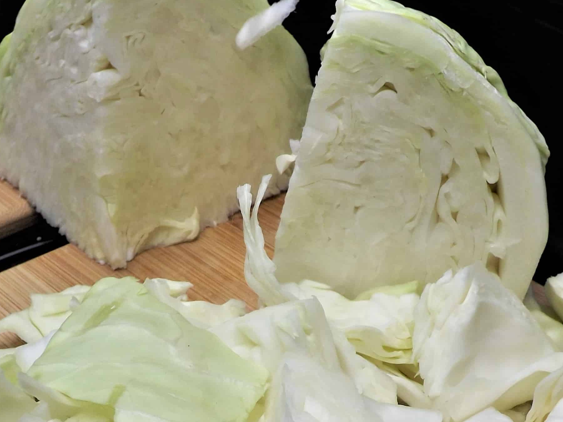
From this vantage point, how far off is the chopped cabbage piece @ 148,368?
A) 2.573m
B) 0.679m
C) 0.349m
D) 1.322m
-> C
